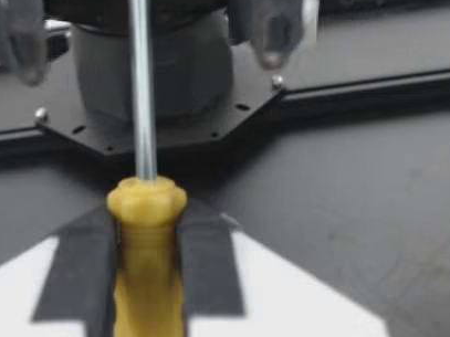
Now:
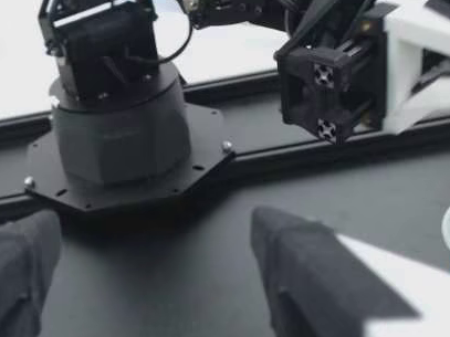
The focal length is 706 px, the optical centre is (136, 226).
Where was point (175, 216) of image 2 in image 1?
[211, 163]
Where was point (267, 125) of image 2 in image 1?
[320, 56]
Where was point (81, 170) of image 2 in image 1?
[102, 104]
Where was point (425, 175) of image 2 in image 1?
out of view
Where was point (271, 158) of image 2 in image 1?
[327, 98]
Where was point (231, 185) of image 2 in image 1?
[278, 128]
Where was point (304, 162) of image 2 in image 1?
[365, 105]
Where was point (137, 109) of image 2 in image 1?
[174, 34]
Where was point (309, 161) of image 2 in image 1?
[371, 104]
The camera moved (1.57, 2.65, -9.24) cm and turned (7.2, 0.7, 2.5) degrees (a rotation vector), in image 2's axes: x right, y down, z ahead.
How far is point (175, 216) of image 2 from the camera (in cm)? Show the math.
Same point in image 1: (211, 163)
Lens distortion: small
Corrected for the turn = (211, 163) rotated by (-7.2, -0.7, -2.5) degrees = (201, 249)
Disparity in y = 249 - 216 = 33 px
Pixels from centre = 249 - 226 = 23 px
Depth = (focal length × move down - pixels from centre × move ahead) / disparity = (706 × 2.65 - 23 × (-9.24)) / 33 = (1870.9 - (-212.52)) / 33 = 2083.42 / 33 = 63.1 cm
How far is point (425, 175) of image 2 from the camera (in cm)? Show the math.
Same point in image 1: out of view, so can't triangulate
Depth ≈ 62.6 cm
